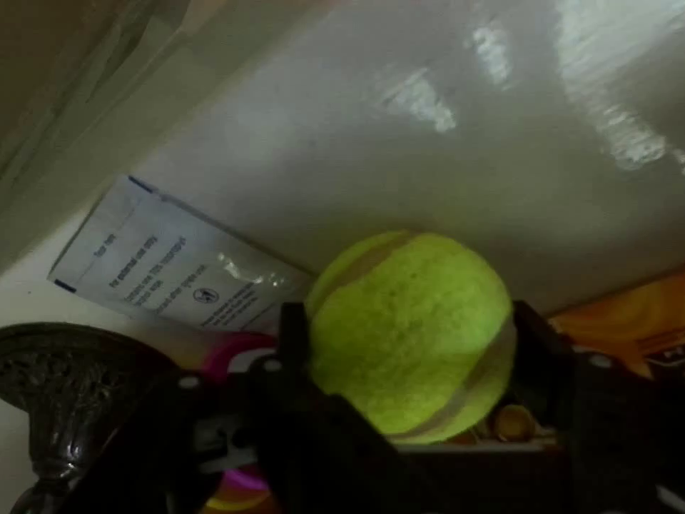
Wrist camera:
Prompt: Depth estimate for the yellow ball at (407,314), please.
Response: Approx. 5.4 in.

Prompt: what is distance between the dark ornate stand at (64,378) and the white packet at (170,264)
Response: Approx. 3.4 in.

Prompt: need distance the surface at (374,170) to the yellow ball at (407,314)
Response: Approx. 1.7 in.

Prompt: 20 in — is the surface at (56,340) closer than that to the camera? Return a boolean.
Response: True

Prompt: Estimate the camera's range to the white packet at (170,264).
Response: Approx. 6.9 in.

